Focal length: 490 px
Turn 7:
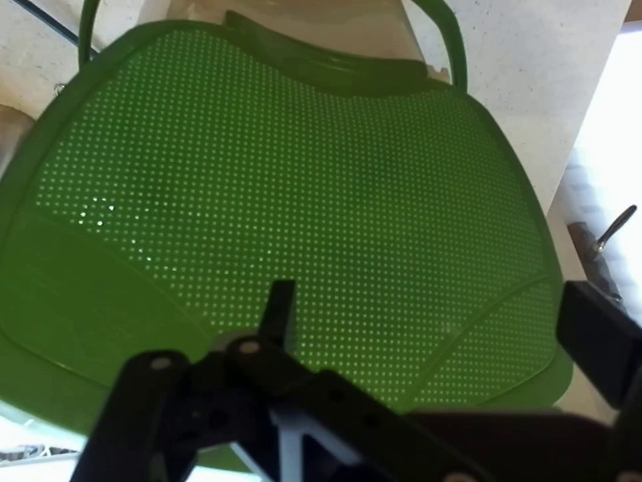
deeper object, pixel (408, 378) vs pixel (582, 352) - pixel (408, 378)
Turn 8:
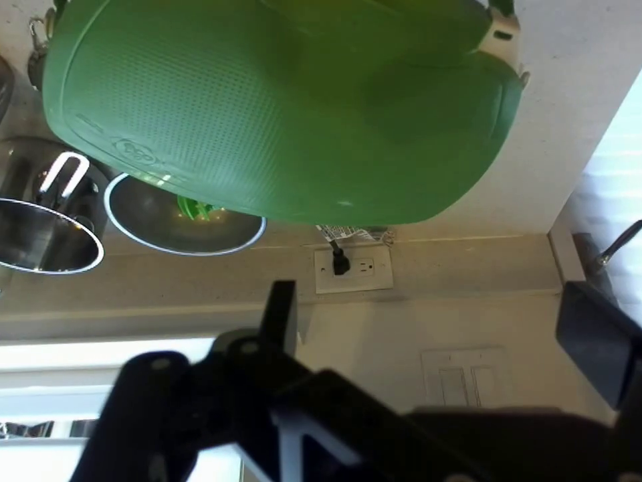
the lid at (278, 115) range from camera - 26.1 cm
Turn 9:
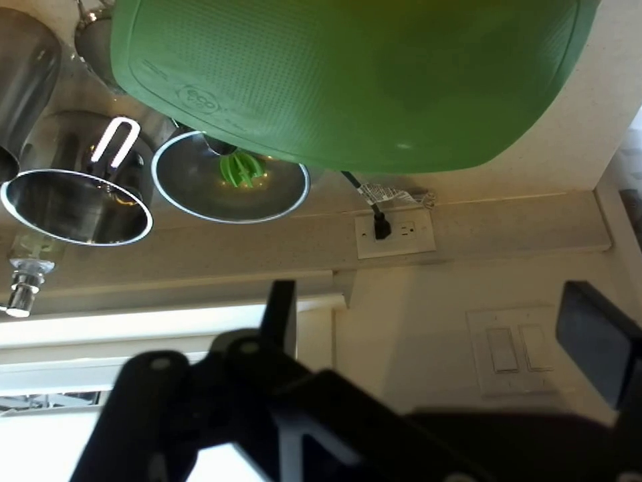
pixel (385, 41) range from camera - 25.5 cm
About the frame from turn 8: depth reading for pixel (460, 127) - 26.9 cm
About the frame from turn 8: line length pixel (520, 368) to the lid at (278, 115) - 59.0 cm
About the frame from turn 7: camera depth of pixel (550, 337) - 24.6 cm
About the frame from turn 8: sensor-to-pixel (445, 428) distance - 9.0 cm
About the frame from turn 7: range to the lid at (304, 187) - 23.3 cm
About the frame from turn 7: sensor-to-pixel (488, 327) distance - 23.6 cm
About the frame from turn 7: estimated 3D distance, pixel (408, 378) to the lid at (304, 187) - 9.9 cm
